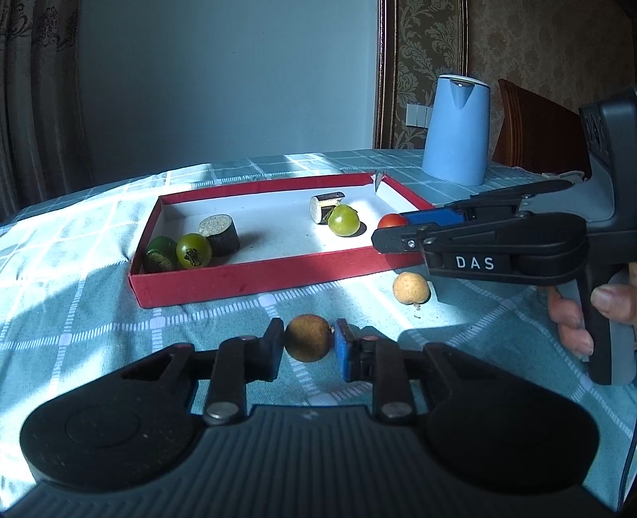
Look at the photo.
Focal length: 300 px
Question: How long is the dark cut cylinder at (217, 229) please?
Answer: Around 4 centimeters, longest side.

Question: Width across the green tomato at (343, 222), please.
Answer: I'd say 4 centimeters.

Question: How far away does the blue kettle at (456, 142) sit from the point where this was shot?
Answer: 53 centimeters.

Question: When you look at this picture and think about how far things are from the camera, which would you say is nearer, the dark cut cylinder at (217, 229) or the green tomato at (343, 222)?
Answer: That would be the dark cut cylinder.

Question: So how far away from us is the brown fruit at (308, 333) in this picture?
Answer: 14 centimeters from the camera.

